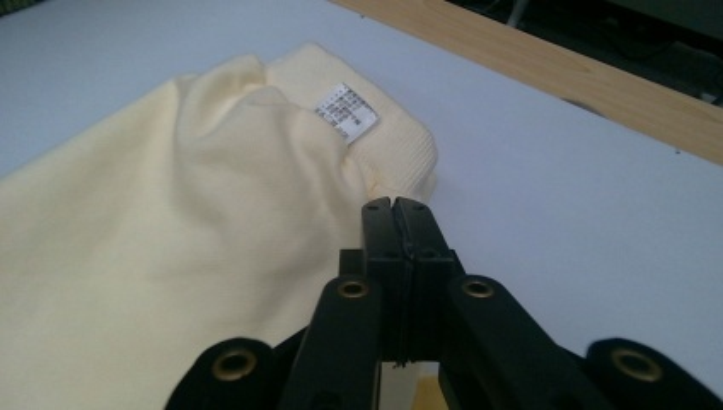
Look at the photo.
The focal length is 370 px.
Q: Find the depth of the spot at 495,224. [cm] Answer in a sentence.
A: The estimated depth of the spot at 495,224 from the camera is 16.1 centimetres.
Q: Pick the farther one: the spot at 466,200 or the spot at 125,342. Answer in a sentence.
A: Of the spot at 466,200 and the spot at 125,342, the camera is farther from the spot at 466,200.
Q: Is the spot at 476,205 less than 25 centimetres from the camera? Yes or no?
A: Yes.
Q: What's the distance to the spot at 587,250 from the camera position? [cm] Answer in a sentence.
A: Seen from the camera, the spot at 587,250 lies at a depth of 15.9 centimetres.
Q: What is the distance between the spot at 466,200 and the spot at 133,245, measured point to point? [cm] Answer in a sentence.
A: The 3D distance between the spot at 466,200 and the spot at 133,245 comes to 13.0 centimetres.
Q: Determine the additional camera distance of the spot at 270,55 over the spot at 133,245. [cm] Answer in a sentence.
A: Subtracting the depth of the spot at 133,245 from that of the spot at 270,55 gives 9.4 centimetres.
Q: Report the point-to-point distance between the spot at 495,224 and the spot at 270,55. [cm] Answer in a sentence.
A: From the spot at 495,224 to the spot at 270,55 it is 15.1 centimetres.
